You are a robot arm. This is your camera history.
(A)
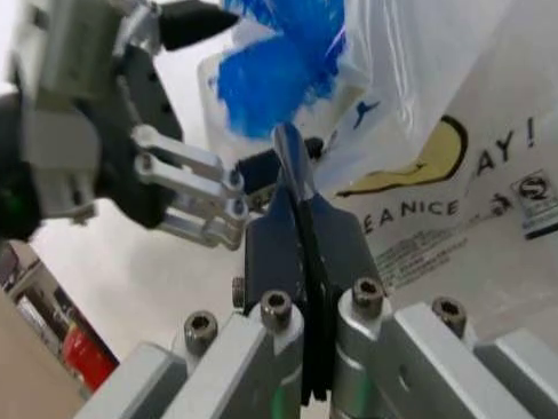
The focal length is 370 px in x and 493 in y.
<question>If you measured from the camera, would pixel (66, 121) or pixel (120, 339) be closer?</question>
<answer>pixel (66, 121)</answer>
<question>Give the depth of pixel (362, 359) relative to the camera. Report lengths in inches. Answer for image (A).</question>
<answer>4 in</answer>
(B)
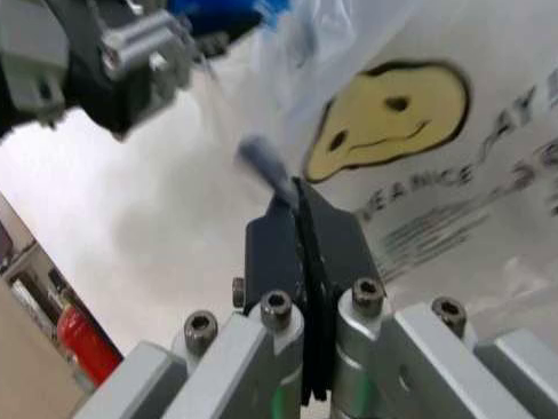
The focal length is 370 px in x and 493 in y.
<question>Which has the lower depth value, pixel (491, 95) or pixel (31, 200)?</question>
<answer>pixel (491, 95)</answer>
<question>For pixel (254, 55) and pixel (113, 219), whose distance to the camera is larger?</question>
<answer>pixel (113, 219)</answer>
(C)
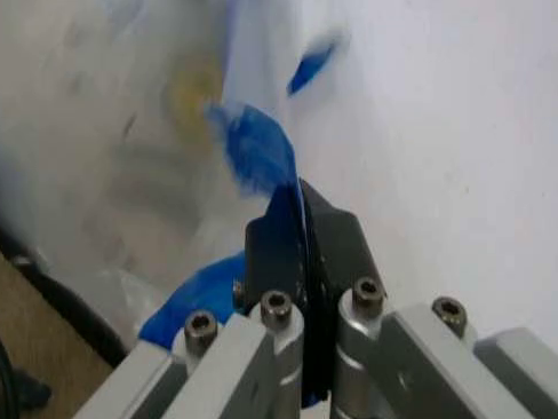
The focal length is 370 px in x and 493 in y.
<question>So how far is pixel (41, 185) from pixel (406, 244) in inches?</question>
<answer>20 in</answer>
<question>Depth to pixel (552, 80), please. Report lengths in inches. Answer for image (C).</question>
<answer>12 in</answer>
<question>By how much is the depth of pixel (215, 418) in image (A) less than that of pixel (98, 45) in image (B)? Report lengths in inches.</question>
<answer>5 in</answer>
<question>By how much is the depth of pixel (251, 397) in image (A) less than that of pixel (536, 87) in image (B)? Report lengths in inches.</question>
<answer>11 in</answer>
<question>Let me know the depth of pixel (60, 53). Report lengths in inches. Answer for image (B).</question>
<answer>7 in</answer>
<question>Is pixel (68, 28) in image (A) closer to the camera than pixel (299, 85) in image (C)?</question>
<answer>yes</answer>
